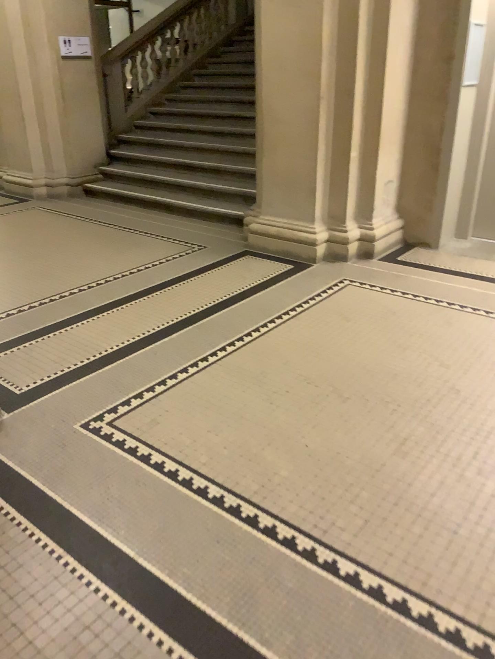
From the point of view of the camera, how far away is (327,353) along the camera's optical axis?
3066mm

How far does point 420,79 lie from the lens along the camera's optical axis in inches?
170

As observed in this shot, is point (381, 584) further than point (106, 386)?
No

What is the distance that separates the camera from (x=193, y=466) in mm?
2225

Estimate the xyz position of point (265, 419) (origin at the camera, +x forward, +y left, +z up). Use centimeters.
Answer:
(251, -9, -45)

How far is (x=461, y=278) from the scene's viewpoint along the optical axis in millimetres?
4164

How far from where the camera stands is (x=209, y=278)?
4.20 m

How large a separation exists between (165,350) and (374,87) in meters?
2.63

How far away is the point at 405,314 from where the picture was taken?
3.55 metres

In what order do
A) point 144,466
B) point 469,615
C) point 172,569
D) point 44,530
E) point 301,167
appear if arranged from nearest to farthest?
point 469,615
point 172,569
point 44,530
point 144,466
point 301,167

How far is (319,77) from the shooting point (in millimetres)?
4020

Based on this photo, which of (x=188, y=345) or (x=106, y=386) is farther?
(x=188, y=345)

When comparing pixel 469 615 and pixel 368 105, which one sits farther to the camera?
pixel 368 105

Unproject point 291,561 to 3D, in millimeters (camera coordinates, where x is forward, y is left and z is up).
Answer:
(1774, -145, -773)

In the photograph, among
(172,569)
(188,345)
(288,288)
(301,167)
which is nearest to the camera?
(172,569)

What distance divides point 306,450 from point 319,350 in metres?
0.90

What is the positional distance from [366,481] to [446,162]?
11.0ft

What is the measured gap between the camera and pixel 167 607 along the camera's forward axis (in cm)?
162

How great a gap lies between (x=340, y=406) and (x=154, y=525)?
41.7 inches

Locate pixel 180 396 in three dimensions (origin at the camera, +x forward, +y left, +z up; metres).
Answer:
(2.69, 0.32, -0.36)

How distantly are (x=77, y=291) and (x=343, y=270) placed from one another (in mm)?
2019

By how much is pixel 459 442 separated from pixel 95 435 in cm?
157

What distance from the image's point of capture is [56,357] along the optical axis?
10.0 feet
